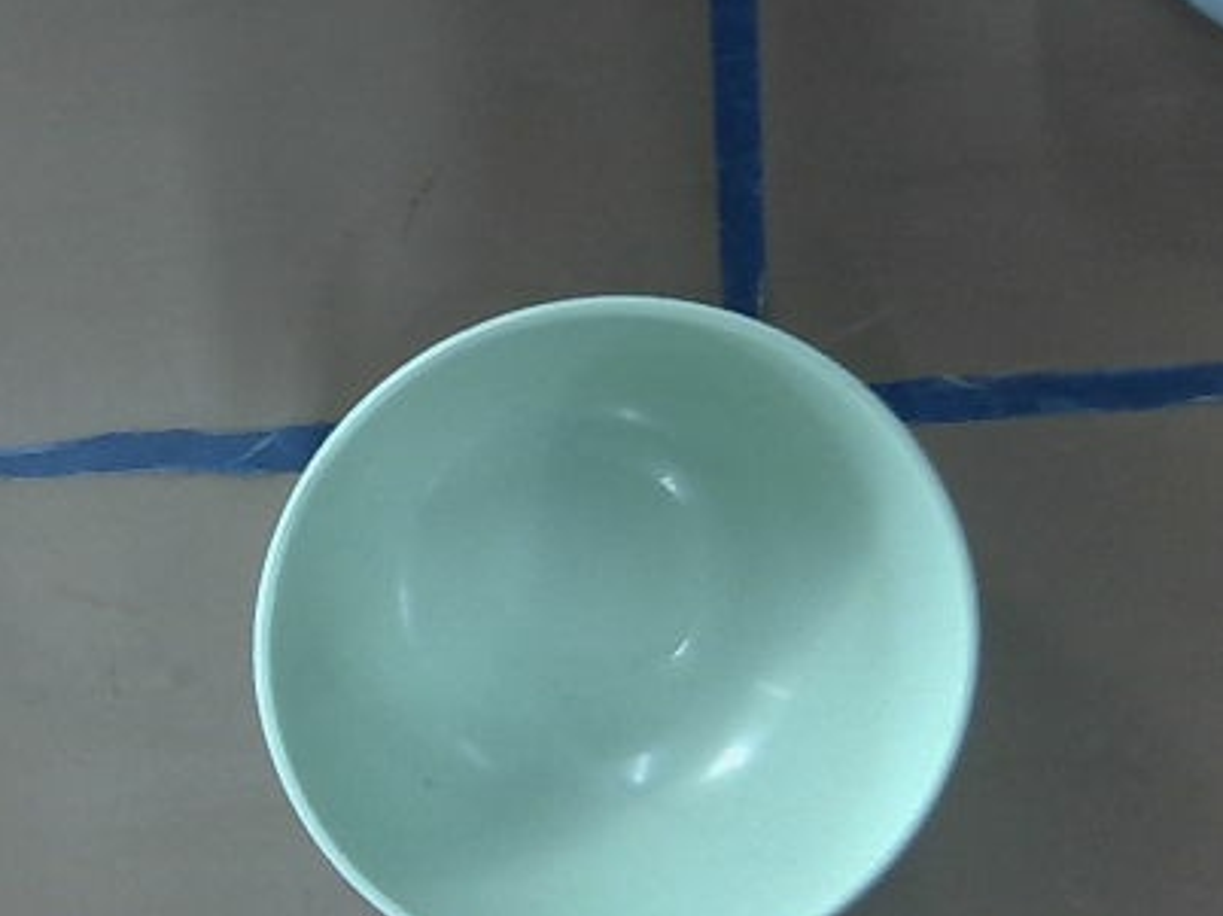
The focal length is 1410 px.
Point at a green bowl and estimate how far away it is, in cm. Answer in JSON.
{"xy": [619, 610], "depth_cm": 30.6}
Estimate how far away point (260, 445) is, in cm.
30.6
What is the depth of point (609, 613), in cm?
30.5
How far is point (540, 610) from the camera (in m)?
0.30
